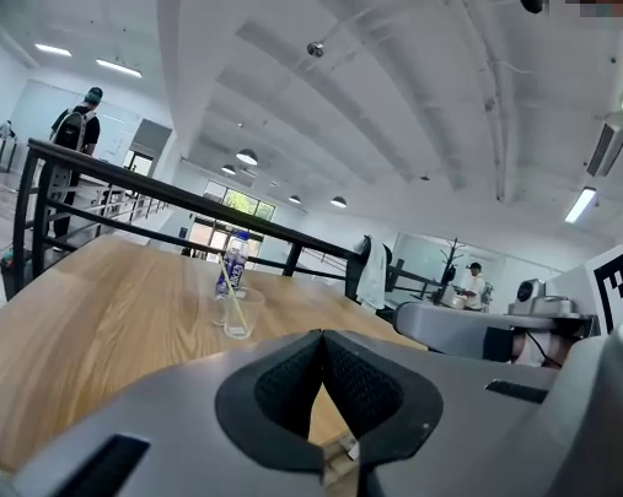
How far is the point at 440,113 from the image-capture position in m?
2.313

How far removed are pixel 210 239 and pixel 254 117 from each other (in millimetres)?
4558

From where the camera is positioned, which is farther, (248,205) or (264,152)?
(248,205)

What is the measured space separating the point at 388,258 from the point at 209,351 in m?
1.289

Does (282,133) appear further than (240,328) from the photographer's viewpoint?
Yes

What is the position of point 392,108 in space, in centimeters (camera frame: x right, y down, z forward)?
(146.7, -257.5, 272.8)

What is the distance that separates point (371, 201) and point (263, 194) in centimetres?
391.1

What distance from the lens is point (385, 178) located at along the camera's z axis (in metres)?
5.427

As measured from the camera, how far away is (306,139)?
449.4cm

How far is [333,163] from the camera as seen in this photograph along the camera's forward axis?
5348 mm

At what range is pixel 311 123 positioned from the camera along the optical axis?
3.903m

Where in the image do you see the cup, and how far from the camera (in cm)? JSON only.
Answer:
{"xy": [239, 311], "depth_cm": 39.9}

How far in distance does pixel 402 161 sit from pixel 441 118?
5.916 ft

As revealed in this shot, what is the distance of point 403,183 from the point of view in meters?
5.041

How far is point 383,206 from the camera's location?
5.646 m

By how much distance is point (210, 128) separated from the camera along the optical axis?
15.163ft

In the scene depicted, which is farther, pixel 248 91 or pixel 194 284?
pixel 248 91

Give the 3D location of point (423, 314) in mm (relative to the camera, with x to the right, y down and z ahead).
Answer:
(77, 47, 113)
